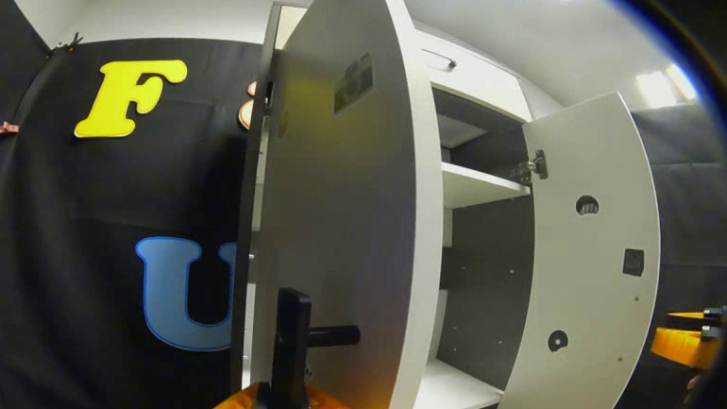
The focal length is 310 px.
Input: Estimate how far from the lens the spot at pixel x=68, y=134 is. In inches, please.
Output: 19.5
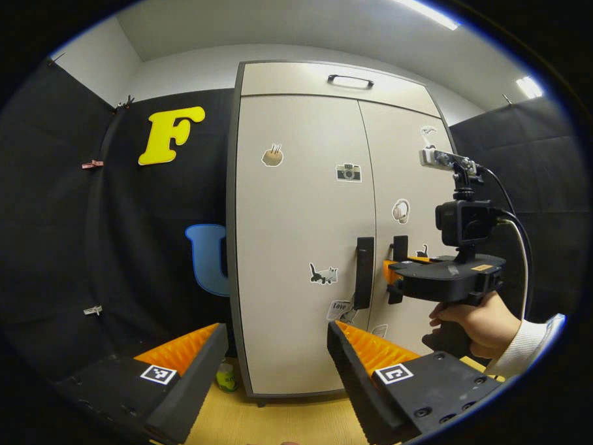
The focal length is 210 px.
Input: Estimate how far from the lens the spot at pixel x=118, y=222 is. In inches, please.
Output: 25.1
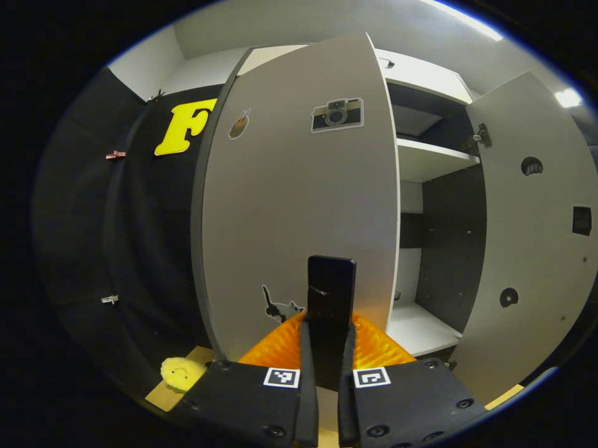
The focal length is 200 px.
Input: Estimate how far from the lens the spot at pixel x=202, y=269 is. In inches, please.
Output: 10.5
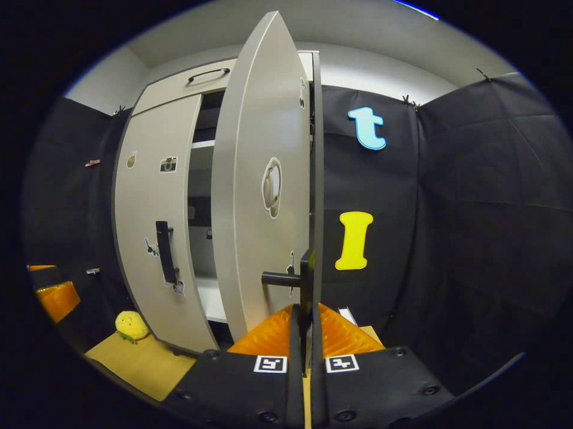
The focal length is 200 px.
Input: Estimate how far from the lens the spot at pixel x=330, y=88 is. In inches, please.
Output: 34.2
